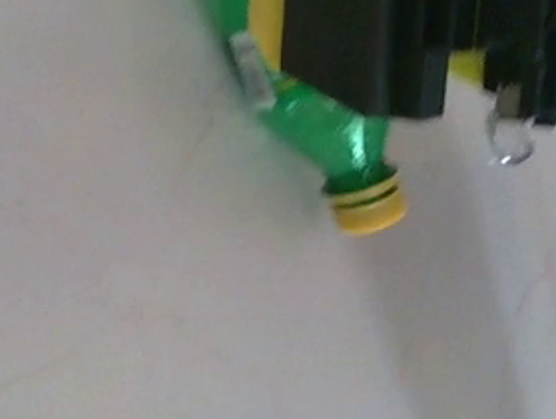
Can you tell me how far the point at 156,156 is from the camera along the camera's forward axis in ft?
0.93

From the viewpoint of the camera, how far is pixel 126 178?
0.27 metres

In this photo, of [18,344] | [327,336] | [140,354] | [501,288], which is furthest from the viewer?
[501,288]

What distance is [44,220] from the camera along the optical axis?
237mm

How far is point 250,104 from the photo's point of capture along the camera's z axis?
1.086 ft

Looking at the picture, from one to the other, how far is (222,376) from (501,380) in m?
0.24

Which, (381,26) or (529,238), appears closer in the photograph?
(381,26)

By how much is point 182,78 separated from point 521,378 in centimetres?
31.1

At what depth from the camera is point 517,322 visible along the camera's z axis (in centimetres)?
51.6

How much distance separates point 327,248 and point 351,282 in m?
0.02

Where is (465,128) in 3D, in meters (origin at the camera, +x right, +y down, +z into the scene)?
(0.113, -0.051, 0.506)

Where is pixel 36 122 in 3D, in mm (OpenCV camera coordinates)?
(-77, -28, 241)

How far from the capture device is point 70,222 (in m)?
0.25

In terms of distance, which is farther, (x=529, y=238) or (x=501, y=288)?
(x=529, y=238)

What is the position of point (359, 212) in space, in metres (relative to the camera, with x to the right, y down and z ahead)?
(0.033, 0.001, 0.342)

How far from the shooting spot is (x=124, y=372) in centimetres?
25.4

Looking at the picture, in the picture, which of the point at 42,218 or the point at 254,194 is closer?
the point at 42,218

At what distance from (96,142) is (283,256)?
0.11m

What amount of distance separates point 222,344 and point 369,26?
0.427ft

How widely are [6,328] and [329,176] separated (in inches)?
6.54

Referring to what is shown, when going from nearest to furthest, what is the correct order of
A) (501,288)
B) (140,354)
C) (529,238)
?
(140,354) → (501,288) → (529,238)

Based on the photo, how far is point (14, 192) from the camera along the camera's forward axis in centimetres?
23.0

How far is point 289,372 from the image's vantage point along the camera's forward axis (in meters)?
0.33
